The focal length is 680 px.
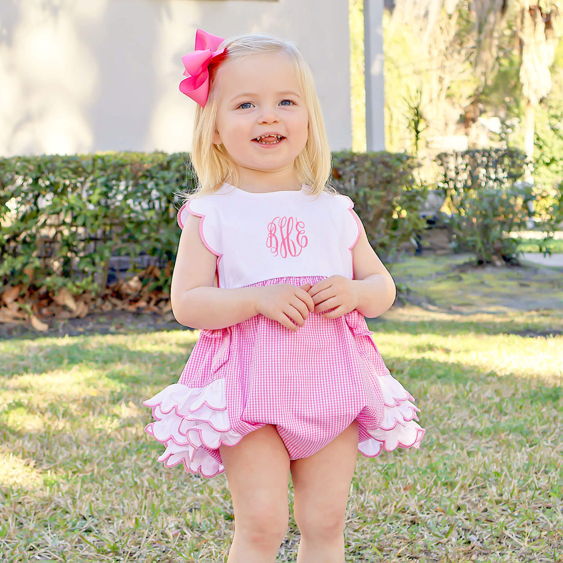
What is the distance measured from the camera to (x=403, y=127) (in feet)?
68.1

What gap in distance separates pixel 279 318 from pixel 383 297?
0.32 m

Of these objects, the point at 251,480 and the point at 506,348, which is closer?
the point at 251,480

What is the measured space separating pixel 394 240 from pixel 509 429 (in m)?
3.34

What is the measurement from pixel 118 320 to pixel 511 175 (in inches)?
222

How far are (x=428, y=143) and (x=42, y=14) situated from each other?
12191 mm

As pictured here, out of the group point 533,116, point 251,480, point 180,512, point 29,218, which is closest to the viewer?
point 251,480

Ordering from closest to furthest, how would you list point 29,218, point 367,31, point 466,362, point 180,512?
point 180,512 → point 466,362 → point 29,218 → point 367,31

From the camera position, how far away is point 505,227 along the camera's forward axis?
828cm

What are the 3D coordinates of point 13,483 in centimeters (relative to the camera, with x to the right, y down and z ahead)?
(-102, 76, 256)

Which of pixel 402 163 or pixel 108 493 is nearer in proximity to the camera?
pixel 108 493

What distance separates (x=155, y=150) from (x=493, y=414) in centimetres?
414

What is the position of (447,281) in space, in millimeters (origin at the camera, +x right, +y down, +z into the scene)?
(1948, 3, 7926)

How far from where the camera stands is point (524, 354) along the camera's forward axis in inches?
173

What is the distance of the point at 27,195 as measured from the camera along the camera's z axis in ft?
17.5

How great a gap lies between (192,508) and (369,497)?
2.07 feet

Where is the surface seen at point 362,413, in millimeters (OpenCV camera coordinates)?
(188, 306, 1571)

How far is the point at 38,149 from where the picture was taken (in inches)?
252

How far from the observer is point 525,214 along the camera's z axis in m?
8.09

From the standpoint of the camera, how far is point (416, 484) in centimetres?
254

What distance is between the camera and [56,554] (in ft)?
6.97

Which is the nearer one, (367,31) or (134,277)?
(134,277)

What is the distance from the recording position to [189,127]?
6840 millimetres
